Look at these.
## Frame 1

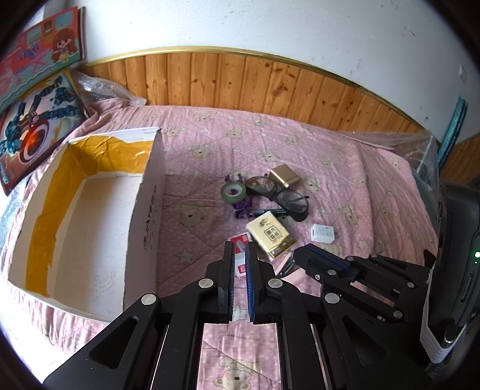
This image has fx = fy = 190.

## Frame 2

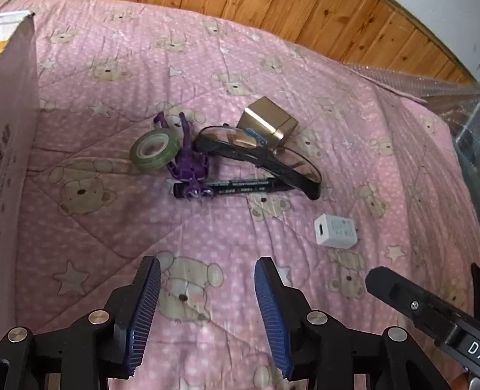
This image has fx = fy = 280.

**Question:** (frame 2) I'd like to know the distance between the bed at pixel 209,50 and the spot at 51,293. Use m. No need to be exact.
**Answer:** It comes to 0.43 m.

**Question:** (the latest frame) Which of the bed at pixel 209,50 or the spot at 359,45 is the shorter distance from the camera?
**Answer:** The bed at pixel 209,50.

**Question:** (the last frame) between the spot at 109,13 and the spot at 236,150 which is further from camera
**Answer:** The spot at 109,13 is further away.

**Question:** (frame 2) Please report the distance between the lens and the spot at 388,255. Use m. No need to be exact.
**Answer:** I'd estimate 0.31 m.

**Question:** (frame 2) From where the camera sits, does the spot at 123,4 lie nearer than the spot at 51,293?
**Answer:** No.

